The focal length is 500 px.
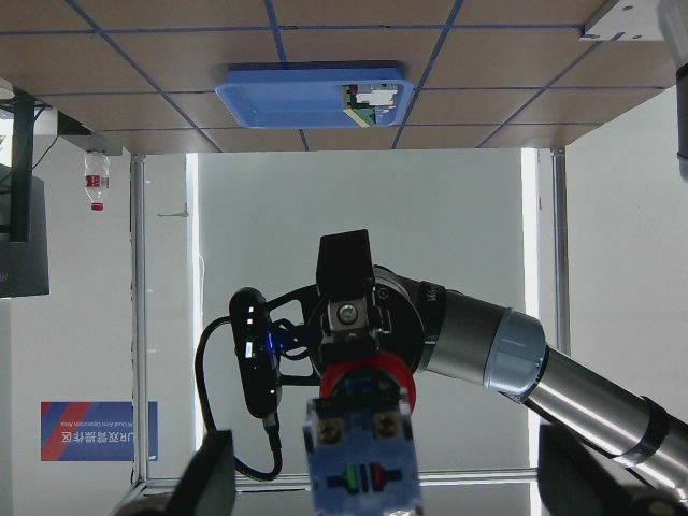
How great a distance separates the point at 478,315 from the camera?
444mm

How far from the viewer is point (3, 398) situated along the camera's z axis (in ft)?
7.909

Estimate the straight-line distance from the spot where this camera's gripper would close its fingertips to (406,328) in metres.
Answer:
0.171

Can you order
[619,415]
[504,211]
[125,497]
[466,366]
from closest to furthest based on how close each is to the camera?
[466,366] → [619,415] → [125,497] → [504,211]

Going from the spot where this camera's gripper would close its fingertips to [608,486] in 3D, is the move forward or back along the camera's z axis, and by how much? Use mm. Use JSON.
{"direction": "back", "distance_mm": 49}

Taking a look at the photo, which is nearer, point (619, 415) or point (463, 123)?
point (619, 415)

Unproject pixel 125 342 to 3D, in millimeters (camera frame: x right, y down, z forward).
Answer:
(-1059, 404, 2394)

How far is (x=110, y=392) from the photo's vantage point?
239.9 cm

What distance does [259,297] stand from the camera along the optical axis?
0.356 m

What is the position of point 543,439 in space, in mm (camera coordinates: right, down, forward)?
(56, 51, 141)

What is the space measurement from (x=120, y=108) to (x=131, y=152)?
37.7 cm

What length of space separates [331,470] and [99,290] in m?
2.477

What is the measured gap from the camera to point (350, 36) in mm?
712

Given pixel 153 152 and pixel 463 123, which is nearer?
pixel 463 123

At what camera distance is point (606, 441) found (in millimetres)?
554

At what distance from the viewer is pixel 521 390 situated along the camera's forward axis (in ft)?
1.551

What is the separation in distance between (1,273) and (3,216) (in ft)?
0.427

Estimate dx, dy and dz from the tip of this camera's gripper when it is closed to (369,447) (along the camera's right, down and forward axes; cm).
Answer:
(-0.2, 2.4, 5.5)

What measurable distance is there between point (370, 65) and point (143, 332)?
0.923 meters

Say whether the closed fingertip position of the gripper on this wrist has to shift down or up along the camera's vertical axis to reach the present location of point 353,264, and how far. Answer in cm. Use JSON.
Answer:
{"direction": "up", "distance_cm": 5.4}

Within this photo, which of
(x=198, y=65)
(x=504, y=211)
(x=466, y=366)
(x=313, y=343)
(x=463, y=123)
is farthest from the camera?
(x=504, y=211)

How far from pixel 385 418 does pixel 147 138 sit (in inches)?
46.41

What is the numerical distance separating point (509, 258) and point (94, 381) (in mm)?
2064

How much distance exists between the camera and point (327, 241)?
0.284 metres

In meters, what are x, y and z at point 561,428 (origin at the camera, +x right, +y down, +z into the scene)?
(0.061, 0.048, 0.140)

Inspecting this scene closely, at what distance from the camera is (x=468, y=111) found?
1.071m

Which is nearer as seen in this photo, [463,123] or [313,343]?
[313,343]
